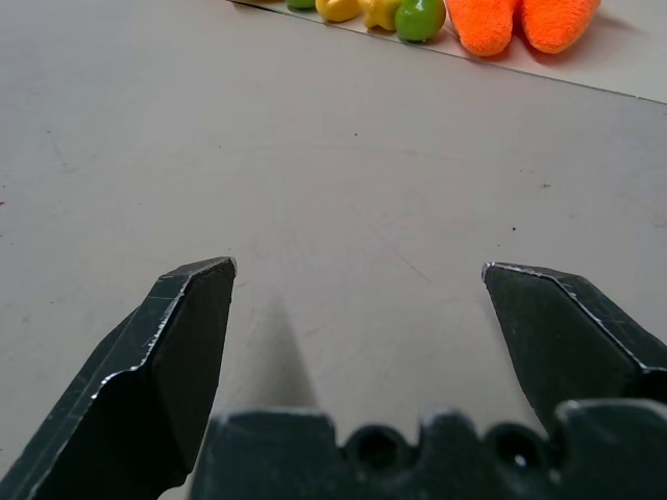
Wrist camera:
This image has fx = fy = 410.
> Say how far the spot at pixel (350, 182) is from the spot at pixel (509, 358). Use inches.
The straight-line distance between the spot at pixel (350, 182) and the spot at pixel (509, 358) is 3.7 in.
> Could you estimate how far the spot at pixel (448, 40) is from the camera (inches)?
From the lens, the spot at pixel (448, 40) is about 9.9 in away.
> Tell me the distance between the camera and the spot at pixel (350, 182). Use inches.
The depth at the spot at pixel (350, 182) is 6.9 in.
